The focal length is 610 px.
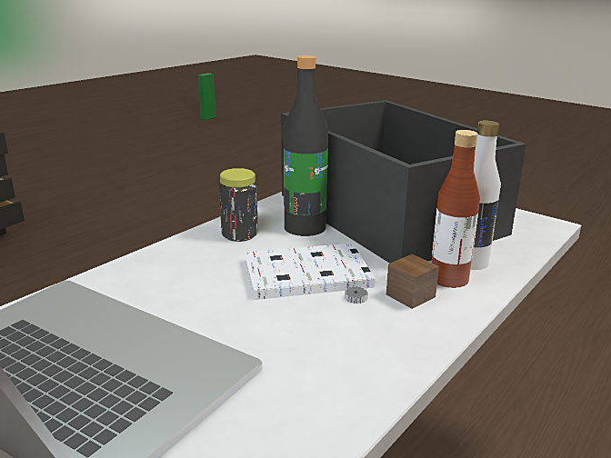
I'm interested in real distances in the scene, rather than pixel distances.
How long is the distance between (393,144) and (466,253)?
471 mm

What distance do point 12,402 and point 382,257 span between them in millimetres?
646

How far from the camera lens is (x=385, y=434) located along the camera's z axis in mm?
630

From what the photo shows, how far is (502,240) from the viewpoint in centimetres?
105.9

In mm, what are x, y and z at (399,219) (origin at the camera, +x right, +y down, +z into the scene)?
(145, -15, 930)

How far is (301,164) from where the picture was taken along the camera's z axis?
3.333 ft

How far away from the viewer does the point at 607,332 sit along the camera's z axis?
1.882 m

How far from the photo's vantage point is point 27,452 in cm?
54.2

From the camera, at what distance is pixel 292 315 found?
2.734 feet

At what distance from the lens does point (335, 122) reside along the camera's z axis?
48.91 inches

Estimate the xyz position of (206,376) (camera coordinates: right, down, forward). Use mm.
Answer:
(-111, 167, 695)

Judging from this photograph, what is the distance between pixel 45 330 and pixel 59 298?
78 millimetres

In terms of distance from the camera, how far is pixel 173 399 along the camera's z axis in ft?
2.165

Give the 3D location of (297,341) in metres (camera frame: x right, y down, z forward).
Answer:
(-0.010, 0.143, 0.778)

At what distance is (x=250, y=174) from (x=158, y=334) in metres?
0.349

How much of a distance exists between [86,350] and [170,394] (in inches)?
5.58

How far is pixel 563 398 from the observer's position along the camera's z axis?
1595 millimetres

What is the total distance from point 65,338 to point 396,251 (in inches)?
19.21
